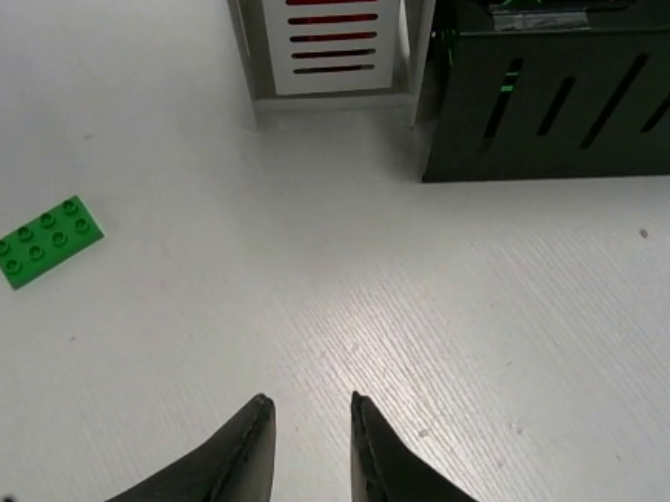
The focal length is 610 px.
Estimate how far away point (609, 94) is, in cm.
32.0
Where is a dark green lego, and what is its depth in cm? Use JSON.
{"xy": [65, 230], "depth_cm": 38.1}
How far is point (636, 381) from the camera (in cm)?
36.3
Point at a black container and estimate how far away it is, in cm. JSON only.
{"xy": [606, 79], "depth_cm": 30.8}
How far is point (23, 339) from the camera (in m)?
0.369
